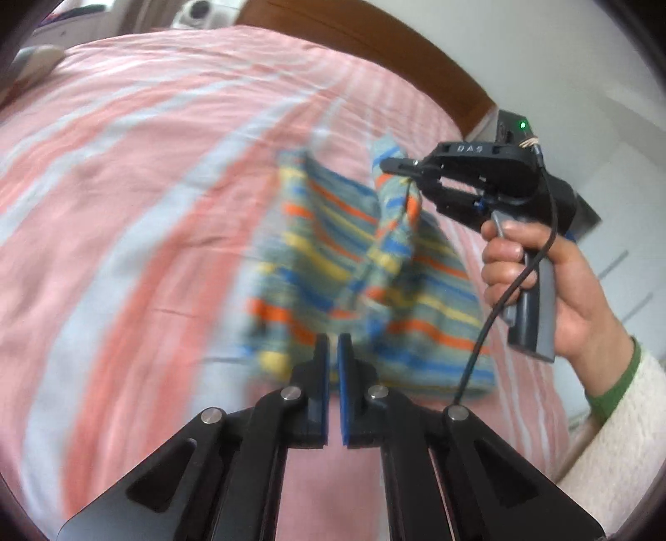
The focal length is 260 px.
Q1. If I'm looking through this camera, how far away is the point at column 358, row 137? In centimetres, please. Reply in plain English.
A1. Somewhere near 47 centimetres.

Q2. I'd like the distance from the camera to the pink striped bed at column 125, row 187. In centimetres, please. Reply in plain English.
A2. I'd say 13 centimetres.

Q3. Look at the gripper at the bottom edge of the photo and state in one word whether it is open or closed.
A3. Open

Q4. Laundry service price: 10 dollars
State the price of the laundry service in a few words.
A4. 10 dollars

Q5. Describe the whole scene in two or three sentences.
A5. A striped cloth in blue, green, yellow and orange lies on a bed covered with a pink and white striped sheet. On the right, a hand holds a black and grey gripper device that is pinching part of the cloth. The dark jaws of another gripper reach in from the bottom edge, and a brown headboard is visible at the top.

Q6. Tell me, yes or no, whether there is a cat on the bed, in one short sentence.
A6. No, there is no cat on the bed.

Q7. For this image, is the point at column 234, row 401 less than 4 centimetres away from the camera? Write 1 for yes and 0 for no.
A7. 0

